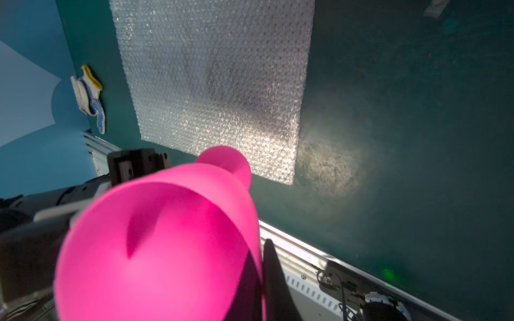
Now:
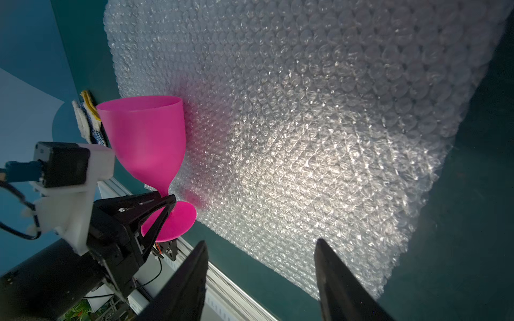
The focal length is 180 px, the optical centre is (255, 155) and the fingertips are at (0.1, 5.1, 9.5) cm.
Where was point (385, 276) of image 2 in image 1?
[292, 158]
